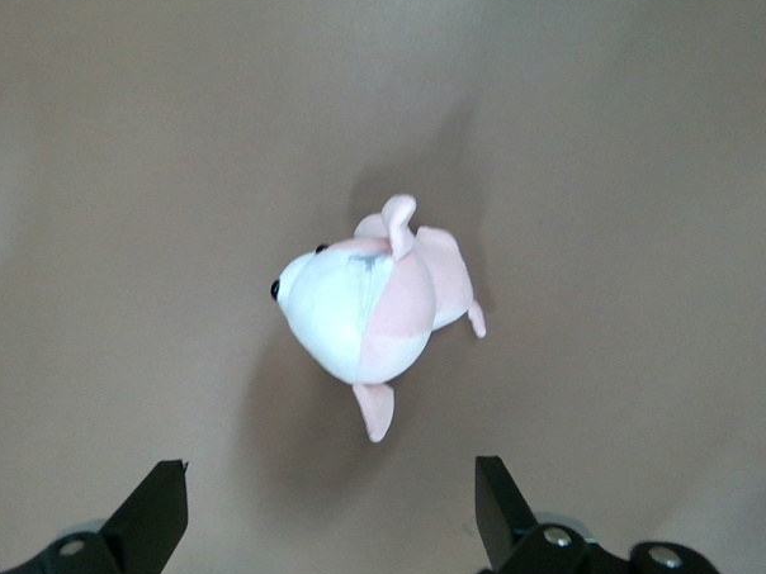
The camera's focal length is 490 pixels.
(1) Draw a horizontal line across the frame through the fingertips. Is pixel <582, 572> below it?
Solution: yes
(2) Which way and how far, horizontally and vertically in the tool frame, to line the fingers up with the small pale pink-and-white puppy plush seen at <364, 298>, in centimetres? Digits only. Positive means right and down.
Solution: [+1.3, -3.5]
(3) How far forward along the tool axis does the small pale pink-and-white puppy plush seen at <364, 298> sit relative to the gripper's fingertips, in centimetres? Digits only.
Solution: 15.1
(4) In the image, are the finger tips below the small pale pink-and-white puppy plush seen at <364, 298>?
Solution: yes
